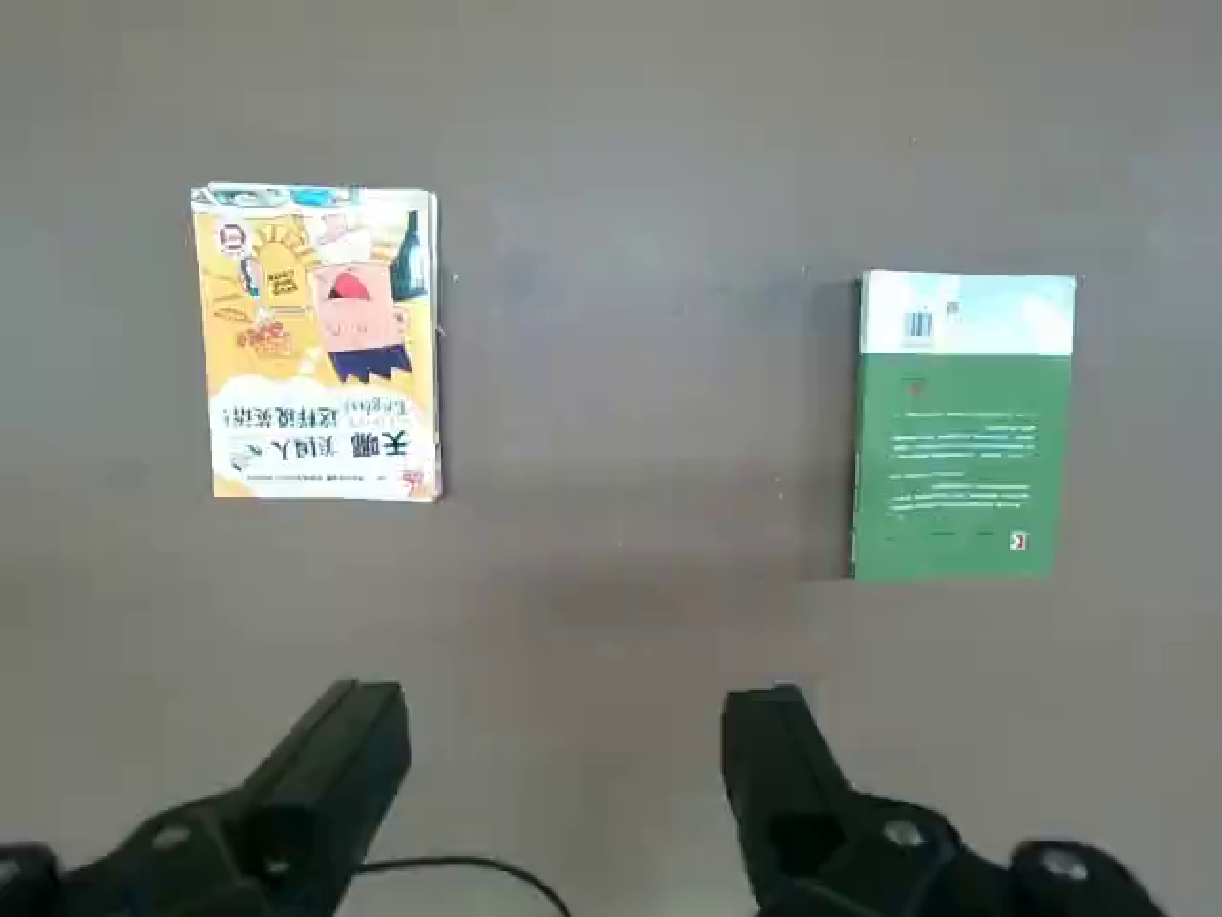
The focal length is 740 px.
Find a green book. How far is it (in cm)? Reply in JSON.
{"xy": [965, 354], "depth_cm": 56.8}
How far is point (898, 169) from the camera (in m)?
0.56
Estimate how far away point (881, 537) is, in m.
0.58
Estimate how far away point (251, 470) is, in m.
0.57
